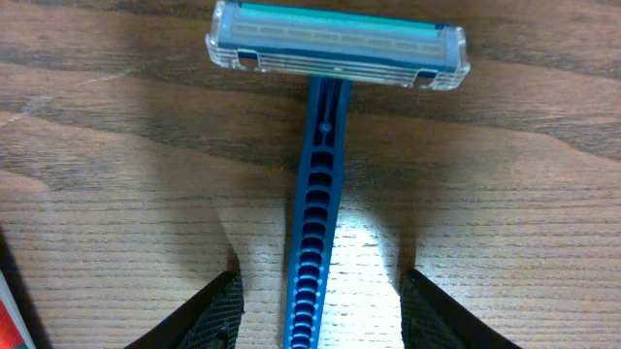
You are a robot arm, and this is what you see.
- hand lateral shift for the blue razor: Right: 0.6 cm.
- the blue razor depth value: 5.2 cm.
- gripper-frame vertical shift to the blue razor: Up: 6.8 cm.
